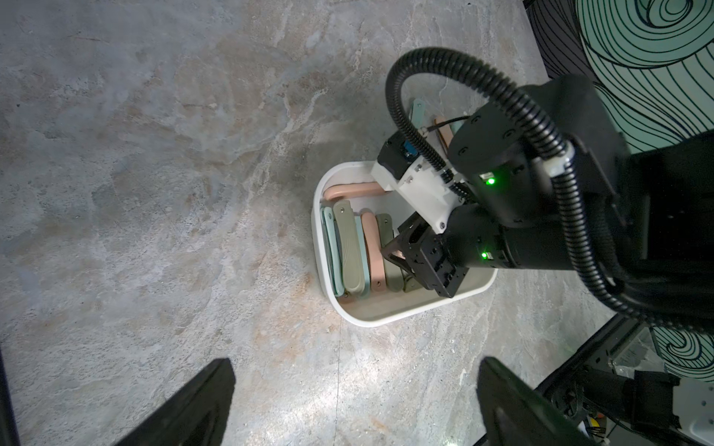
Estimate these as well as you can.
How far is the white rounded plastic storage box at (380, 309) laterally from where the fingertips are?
Right by 32 millimeters

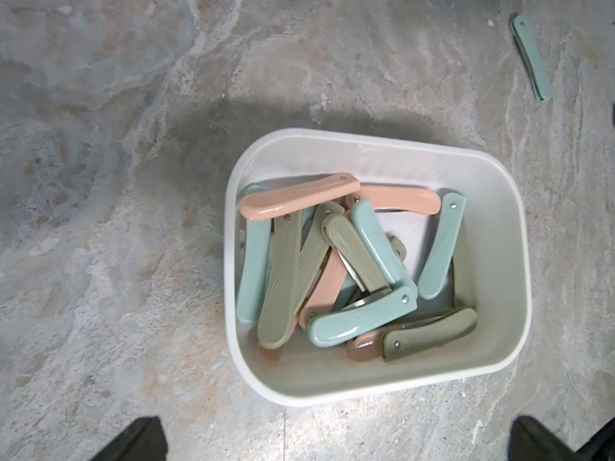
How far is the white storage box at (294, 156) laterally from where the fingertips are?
Left by 27 millimeters

